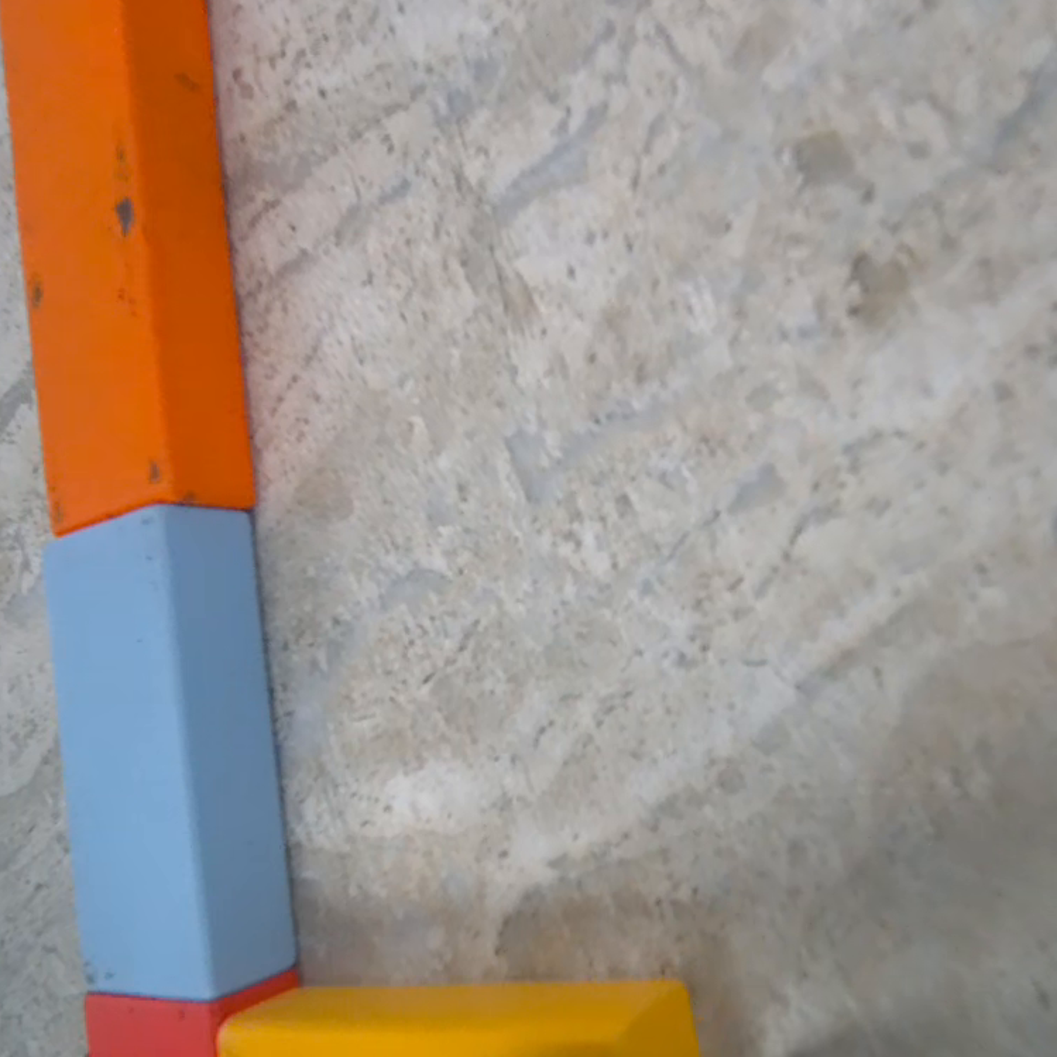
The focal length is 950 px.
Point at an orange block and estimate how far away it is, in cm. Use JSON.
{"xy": [144, 421], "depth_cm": 12.2}
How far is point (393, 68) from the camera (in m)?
0.118
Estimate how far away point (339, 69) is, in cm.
12.3
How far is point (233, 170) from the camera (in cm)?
13.3
